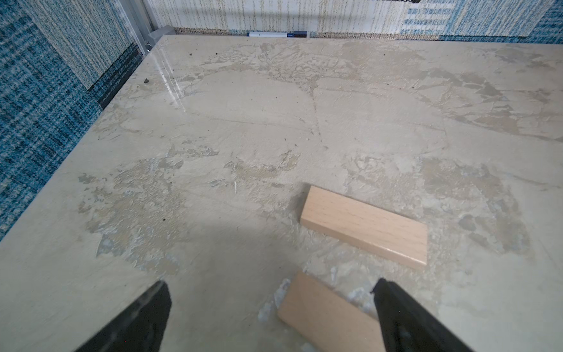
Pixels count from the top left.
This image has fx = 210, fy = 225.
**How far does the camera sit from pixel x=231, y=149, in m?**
Approx. 0.225 metres

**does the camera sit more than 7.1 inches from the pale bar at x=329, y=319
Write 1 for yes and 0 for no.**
0

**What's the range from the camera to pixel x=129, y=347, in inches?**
Approx. 2.9 inches

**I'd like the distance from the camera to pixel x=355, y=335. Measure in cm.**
Approx. 13.2 centimetres

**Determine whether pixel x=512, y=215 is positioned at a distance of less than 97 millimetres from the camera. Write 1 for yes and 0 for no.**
0

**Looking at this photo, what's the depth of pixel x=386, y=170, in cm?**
Approx. 20.3 centimetres

